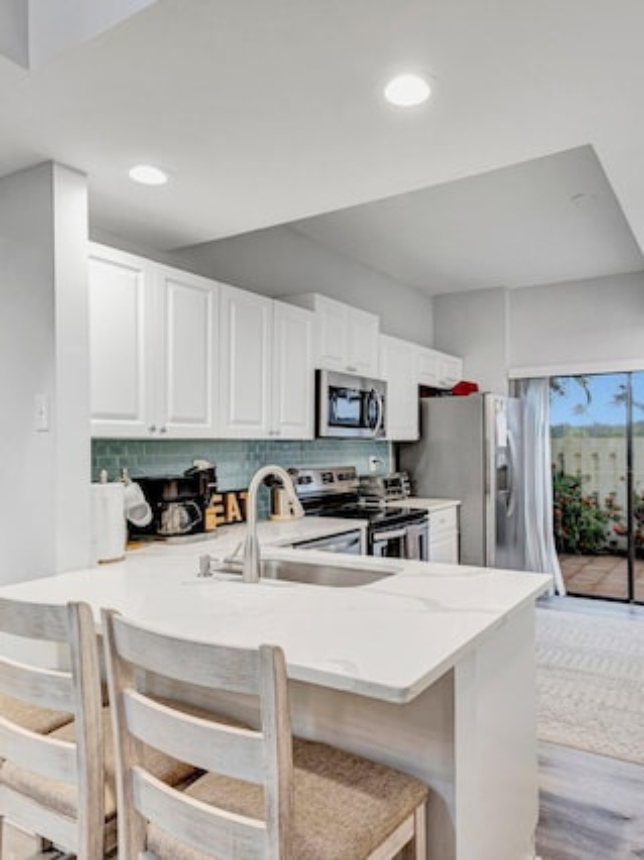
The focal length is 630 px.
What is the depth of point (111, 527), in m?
2.496
